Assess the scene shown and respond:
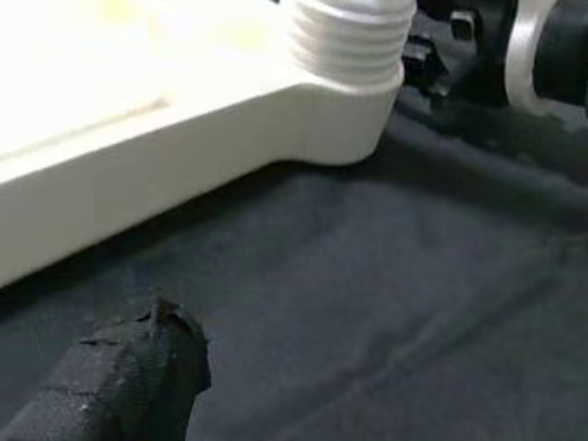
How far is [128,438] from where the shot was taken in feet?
0.247

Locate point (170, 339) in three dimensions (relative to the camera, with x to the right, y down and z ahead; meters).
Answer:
(-0.016, 0.015, 0.092)

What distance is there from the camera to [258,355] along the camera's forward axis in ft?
0.765

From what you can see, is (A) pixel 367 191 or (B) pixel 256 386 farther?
(A) pixel 367 191

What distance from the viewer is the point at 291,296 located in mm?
256

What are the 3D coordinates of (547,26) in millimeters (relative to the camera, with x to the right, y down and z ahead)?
(113, -87, 310)

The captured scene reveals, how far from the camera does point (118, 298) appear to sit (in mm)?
236

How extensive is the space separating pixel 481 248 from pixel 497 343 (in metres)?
0.053

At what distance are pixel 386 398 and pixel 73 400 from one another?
17.0cm

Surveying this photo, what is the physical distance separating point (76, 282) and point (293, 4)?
0.137 m

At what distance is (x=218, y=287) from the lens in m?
0.252

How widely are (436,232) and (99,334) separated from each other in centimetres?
22.8

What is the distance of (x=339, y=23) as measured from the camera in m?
0.281

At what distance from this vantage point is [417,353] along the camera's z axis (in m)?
0.247

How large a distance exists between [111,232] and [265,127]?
0.244ft

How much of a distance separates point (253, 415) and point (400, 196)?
135 mm

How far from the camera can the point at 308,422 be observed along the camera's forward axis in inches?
8.54

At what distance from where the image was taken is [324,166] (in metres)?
0.320

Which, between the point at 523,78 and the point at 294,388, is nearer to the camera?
the point at 294,388

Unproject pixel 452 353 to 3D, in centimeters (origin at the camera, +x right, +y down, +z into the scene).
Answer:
(5.7, 4.8, 25.0)
